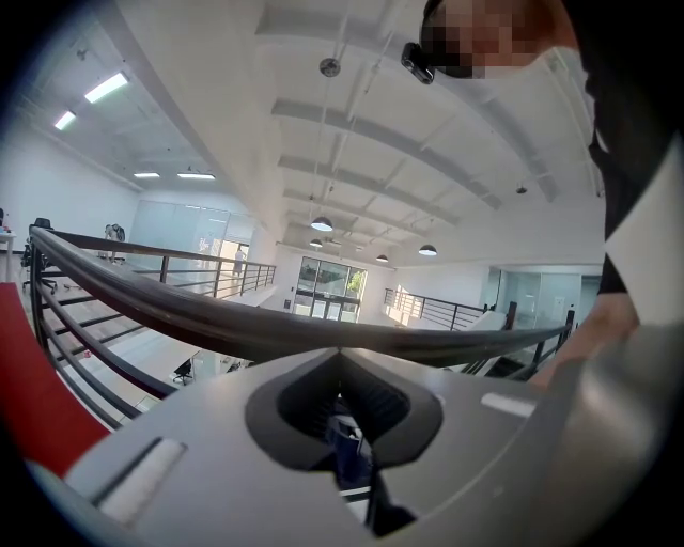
sensor-to-surface at (424, 262) distance = 5.44 m.
the surface at (417, 315) ↔ the surface at (249, 221) distance = 6.66 m.
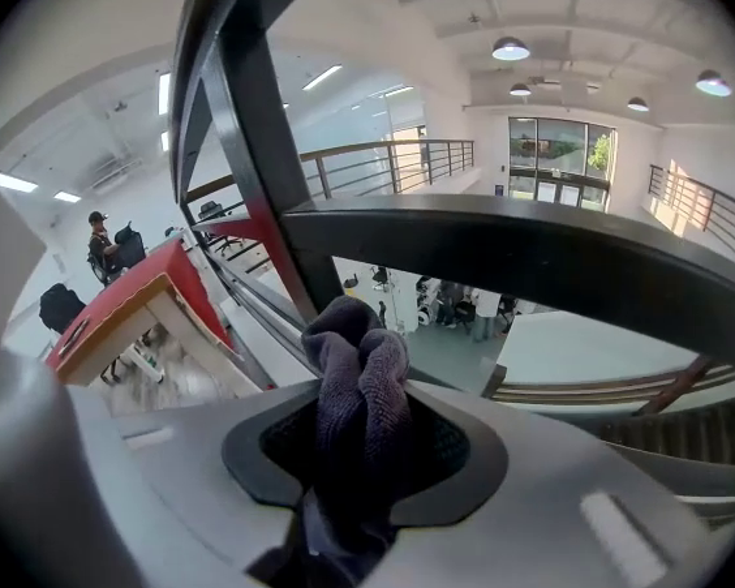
sensor-to-surface at (495, 373) distance = 1.90 m.
the surface at (502, 181) ↔ the surface at (493, 137) distance = 1.43 m.
